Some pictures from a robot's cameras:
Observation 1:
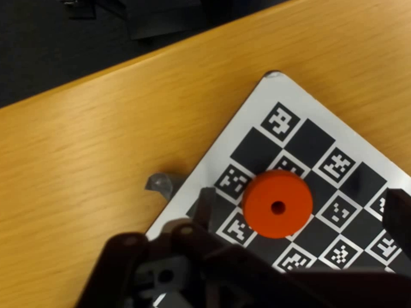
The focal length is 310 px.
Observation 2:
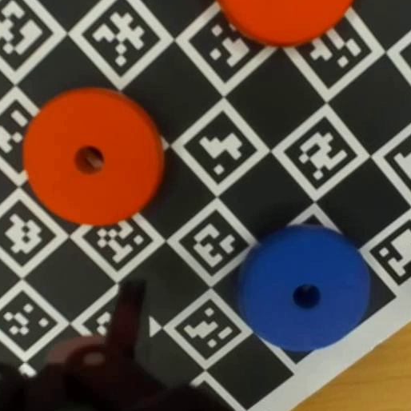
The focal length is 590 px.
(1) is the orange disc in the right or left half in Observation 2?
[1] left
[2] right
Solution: [1] left
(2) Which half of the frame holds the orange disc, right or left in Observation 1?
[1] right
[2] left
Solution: [1] right
